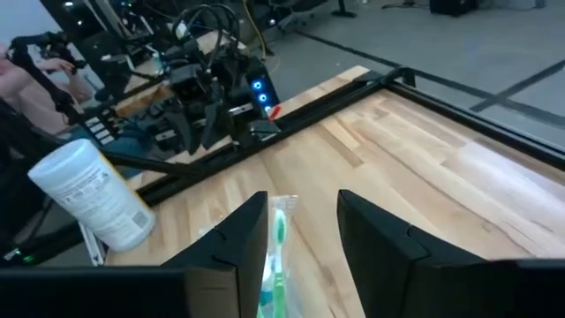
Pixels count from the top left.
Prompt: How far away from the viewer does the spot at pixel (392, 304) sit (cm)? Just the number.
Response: 7

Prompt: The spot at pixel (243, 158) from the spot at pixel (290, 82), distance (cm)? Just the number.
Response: 240

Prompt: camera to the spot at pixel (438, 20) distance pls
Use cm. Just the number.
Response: 284

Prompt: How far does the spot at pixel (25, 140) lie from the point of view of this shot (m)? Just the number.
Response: 0.51

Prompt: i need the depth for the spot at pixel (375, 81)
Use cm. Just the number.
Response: 70

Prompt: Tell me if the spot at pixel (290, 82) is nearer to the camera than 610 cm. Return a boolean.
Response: true

